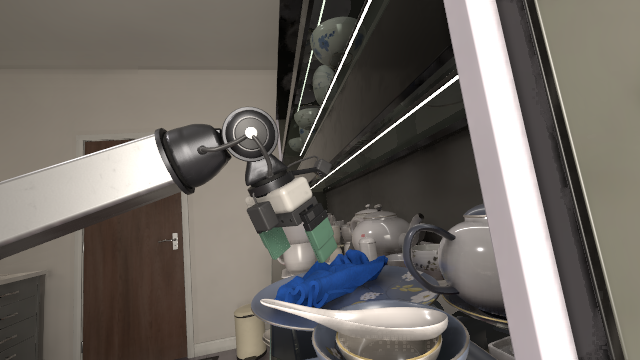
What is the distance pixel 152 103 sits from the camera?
2.403m

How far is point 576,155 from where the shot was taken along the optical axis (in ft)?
0.343

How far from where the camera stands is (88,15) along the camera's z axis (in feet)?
5.833

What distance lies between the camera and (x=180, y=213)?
2.306 meters

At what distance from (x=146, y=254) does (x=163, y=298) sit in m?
0.417

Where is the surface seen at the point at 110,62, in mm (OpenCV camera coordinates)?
(-1938, -1087, 2284)

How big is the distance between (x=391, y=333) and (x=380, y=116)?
20.2cm

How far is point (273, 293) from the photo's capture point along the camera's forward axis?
0.410 metres

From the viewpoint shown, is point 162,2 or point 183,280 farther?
point 183,280

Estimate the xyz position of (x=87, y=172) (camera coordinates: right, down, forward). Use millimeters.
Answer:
(-259, -8, 275)

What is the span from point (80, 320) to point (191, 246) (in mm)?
987

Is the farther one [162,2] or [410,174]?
[162,2]

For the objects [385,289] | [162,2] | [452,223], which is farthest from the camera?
[162,2]

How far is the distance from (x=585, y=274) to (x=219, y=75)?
294.8cm

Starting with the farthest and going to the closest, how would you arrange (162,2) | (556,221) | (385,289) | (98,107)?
(98,107) > (162,2) > (385,289) > (556,221)

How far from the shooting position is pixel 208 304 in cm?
223.5

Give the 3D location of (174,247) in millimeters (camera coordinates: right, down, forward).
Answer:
(-1326, 615, 2250)

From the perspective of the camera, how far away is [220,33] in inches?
82.18

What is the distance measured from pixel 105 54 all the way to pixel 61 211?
2.750 meters

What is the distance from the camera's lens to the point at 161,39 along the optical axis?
2079mm

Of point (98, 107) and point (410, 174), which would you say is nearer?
point (410, 174)

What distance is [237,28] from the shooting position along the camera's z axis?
2054mm

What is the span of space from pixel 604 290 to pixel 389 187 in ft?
3.103
